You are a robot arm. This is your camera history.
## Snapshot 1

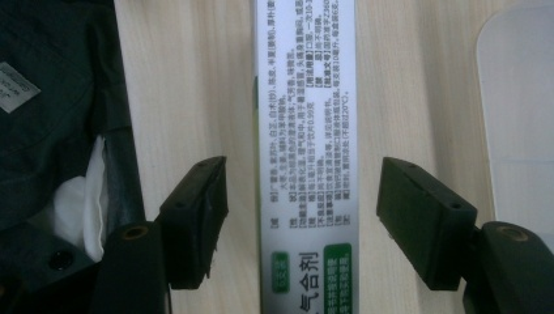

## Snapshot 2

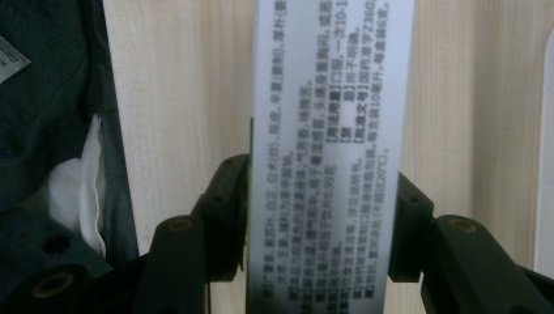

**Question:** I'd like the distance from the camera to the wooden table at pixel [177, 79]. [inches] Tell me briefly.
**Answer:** About 5.3 in from the camera.

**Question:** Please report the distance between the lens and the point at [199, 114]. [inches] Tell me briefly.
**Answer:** Roughly 5.5 in.

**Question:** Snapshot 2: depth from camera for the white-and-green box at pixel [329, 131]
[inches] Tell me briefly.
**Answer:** The depth is 2.4 in.

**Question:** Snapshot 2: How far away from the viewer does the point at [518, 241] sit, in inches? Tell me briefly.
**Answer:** It's about 6.3 in away.

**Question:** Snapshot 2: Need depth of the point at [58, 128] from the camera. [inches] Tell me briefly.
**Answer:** I'd say 7.9 in.

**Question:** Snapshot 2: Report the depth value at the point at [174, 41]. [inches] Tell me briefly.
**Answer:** 5.2 in from the camera.

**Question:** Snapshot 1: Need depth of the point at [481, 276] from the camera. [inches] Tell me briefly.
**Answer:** The depth is 2.6 in.

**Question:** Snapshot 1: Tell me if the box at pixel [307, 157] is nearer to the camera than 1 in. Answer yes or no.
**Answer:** no

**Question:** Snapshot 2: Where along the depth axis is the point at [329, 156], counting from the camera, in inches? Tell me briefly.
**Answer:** Roughly 2.4 in.

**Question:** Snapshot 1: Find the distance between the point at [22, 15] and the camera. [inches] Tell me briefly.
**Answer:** It's 9.2 in away.

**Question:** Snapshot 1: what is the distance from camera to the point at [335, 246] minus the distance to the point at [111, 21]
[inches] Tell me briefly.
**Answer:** -6.0 in.

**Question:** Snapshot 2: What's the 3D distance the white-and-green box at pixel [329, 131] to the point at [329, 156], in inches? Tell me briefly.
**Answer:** Roughly 0.2 in.

